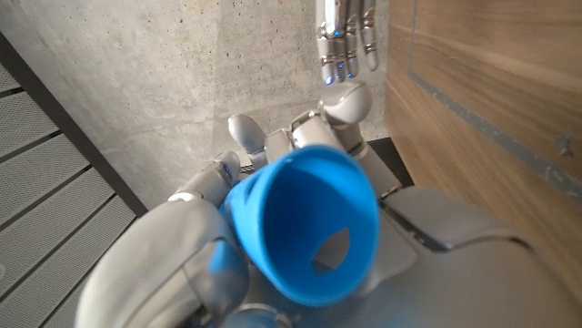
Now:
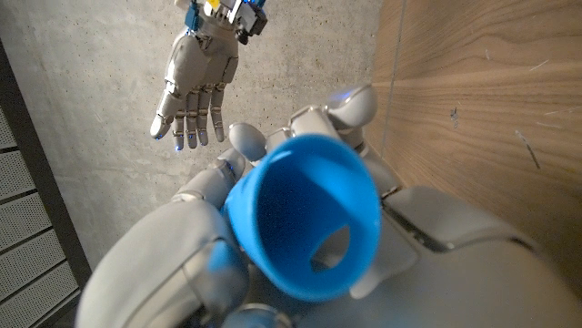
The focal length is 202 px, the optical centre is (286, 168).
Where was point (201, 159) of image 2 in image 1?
[220, 99]
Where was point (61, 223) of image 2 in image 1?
[121, 190]
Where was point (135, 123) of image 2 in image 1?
[149, 78]
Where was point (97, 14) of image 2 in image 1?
out of view
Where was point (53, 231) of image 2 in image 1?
[118, 197]
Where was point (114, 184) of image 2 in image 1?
[150, 145]
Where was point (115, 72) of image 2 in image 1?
[111, 26]
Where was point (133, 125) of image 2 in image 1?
[147, 80]
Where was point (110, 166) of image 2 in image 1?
[141, 128]
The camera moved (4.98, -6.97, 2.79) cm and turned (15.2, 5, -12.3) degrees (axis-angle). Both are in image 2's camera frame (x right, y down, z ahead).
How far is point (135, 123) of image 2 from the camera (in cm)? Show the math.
Match in image 1: (149, 78)
Lens distortion: small, but non-square pixels can throw off triangulation
Depth by eye ≈ 89.2 cm
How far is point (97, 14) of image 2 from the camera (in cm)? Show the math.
Match in image 1: out of view, so can't triangulate
Depth by eye ≈ 77.8 cm
